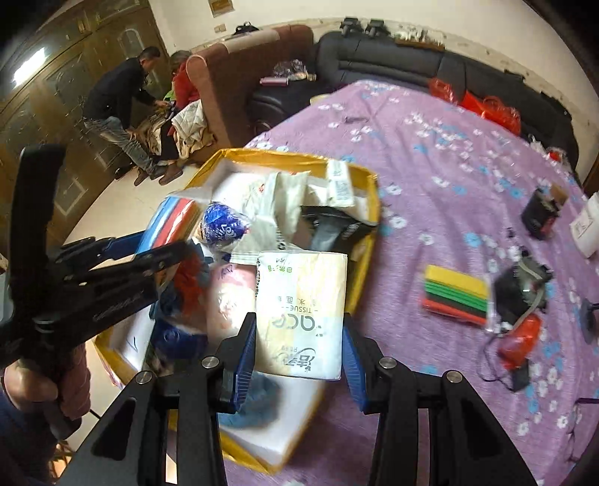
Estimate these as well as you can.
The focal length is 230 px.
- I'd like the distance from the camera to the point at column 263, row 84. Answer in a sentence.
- Relative to the camera, the point at column 263, row 84 sits at a depth of 1.09 metres.
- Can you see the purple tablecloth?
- yes
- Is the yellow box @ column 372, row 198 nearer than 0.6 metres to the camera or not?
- yes
